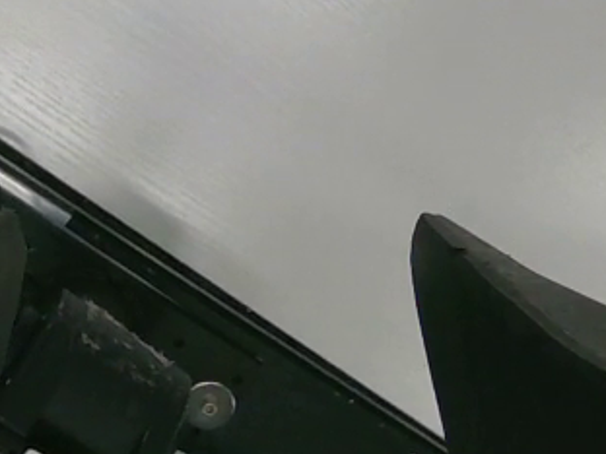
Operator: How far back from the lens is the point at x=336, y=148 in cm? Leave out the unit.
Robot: 41.9
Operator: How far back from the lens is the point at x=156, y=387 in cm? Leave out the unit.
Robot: 30.5
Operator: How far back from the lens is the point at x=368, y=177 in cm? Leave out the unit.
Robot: 42.6
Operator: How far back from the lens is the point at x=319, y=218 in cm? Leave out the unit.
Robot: 42.9
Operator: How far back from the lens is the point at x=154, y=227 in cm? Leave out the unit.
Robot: 41.6
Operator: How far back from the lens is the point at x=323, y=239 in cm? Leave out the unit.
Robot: 43.4
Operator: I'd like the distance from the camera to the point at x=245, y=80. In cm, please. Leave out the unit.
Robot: 39.9
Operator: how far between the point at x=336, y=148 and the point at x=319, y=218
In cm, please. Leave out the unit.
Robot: 4.1
